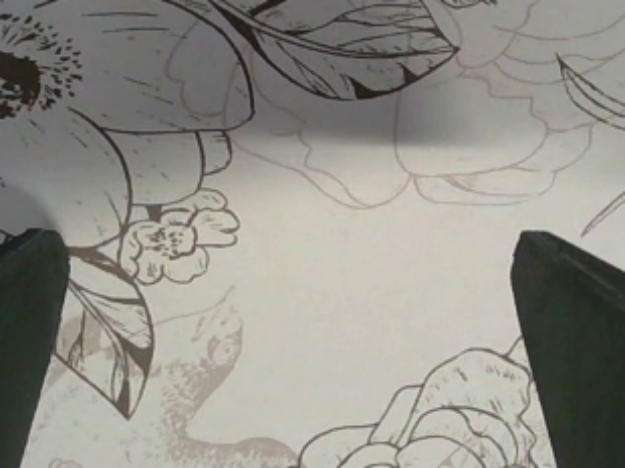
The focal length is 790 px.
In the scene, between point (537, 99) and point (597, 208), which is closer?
point (537, 99)

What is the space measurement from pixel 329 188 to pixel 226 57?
37mm

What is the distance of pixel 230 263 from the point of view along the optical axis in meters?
0.168

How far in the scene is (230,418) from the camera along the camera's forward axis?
19.0 centimetres

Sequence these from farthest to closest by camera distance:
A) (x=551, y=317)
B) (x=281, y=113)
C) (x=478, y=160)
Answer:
(x=478, y=160) > (x=281, y=113) > (x=551, y=317)

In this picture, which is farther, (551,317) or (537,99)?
(537,99)

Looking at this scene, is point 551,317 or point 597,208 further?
point 597,208

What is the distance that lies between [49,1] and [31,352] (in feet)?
0.198

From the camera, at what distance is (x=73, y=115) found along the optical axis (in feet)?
0.465

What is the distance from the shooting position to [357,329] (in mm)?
188

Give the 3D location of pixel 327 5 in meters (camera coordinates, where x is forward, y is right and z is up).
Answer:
(0.146, 0.003, 0.043)

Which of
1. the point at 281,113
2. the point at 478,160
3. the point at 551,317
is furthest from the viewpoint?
the point at 478,160

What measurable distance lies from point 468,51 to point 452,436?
4.22 inches

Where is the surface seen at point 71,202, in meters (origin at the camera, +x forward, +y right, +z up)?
(0.150, -0.046, 0.006)

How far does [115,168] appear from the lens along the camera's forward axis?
0.149 meters

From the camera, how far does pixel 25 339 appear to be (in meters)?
0.135

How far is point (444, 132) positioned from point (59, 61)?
0.080m

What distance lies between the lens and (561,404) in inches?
5.00

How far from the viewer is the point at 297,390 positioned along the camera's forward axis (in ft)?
0.630

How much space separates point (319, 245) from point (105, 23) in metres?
0.066

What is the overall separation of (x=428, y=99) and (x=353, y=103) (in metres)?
0.017

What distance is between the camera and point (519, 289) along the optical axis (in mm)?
149

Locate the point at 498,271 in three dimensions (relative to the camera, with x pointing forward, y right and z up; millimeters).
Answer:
(193, 45, -9)
